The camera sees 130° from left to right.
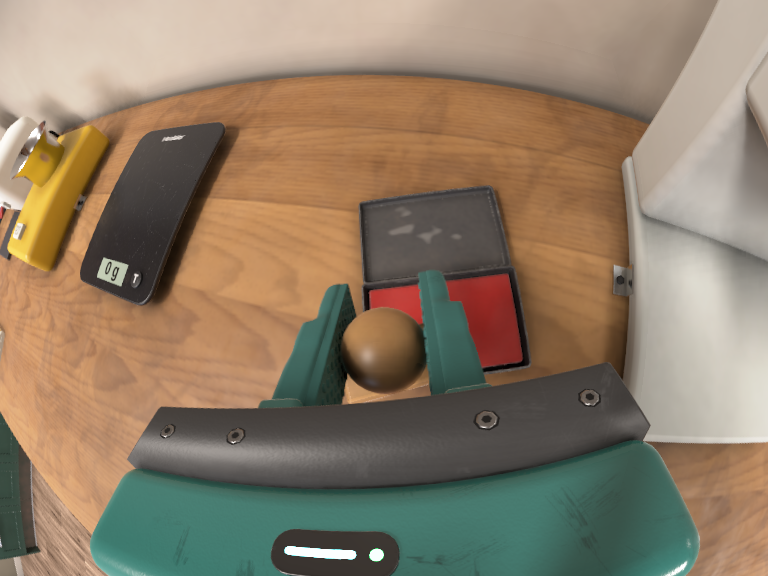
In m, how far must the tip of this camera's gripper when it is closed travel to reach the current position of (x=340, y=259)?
0.120

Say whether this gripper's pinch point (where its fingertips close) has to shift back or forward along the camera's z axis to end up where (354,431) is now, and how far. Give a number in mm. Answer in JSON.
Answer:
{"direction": "back", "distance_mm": 93}

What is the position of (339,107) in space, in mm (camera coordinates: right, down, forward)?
(-46, -188, 316)

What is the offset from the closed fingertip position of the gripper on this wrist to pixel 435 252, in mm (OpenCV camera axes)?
(37, -30, 97)

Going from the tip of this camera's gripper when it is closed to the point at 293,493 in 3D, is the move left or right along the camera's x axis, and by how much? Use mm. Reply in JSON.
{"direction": "left", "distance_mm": 17}

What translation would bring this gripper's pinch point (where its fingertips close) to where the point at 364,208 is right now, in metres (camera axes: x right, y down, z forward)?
(-0.017, -0.069, 0.118)

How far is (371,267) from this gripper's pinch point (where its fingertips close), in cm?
10.4

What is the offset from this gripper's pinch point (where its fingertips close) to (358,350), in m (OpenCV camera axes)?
(-0.010, 0.017, -0.044)

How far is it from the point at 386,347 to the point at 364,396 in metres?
0.065

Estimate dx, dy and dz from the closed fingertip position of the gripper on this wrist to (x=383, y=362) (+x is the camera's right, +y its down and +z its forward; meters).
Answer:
(-0.001, 0.020, -0.047)

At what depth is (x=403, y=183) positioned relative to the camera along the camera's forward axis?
275 mm

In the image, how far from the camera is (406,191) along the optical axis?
0.895 feet

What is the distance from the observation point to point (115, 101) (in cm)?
42.3

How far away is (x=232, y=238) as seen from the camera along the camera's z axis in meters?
0.288

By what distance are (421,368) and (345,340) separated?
2.8 centimetres

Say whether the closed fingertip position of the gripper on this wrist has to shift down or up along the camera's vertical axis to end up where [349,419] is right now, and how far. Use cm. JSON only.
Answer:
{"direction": "down", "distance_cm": 2.2}

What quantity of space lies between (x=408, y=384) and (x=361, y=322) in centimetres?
2.7

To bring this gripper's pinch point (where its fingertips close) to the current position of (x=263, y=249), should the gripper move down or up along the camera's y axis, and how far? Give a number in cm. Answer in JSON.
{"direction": "up", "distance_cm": 3.7}

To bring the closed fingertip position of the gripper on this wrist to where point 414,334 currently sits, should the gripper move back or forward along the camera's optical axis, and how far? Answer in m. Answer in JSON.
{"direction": "back", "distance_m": 0.042}

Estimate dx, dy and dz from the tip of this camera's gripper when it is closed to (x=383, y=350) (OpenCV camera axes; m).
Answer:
(-0.001, 0.016, -0.047)
